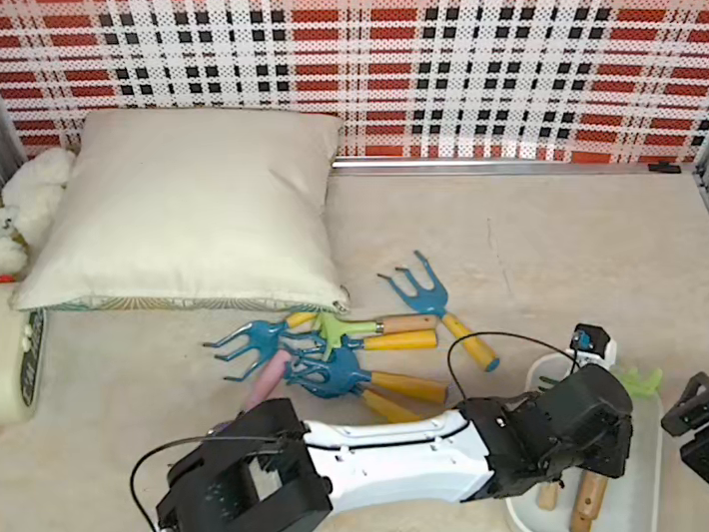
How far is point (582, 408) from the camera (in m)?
0.63
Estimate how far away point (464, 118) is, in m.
1.24
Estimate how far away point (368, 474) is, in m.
0.54
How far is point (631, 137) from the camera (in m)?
1.24
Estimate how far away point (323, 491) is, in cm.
50.0
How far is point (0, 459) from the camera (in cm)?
92.5
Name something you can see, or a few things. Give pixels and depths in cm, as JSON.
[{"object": "cream pillow", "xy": [192, 209], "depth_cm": 102.0}]
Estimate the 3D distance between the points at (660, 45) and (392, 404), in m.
0.68
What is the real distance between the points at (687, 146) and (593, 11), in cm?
34.4
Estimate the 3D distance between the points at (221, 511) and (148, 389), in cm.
48.0
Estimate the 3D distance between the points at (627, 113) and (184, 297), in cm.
78.5
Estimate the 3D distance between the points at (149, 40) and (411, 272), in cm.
52.8
